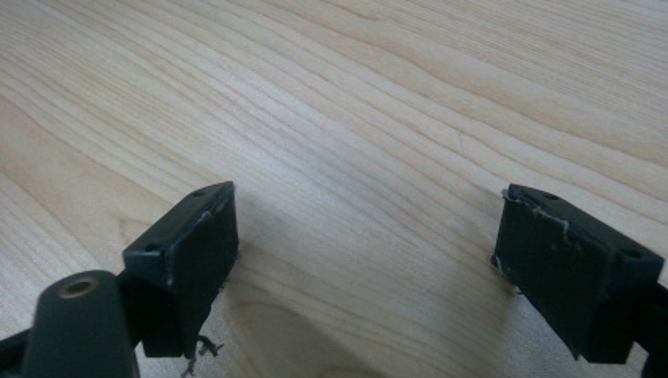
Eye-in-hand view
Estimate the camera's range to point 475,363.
90 millimetres
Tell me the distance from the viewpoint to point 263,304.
96 millimetres
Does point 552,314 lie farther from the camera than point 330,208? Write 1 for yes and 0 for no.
0
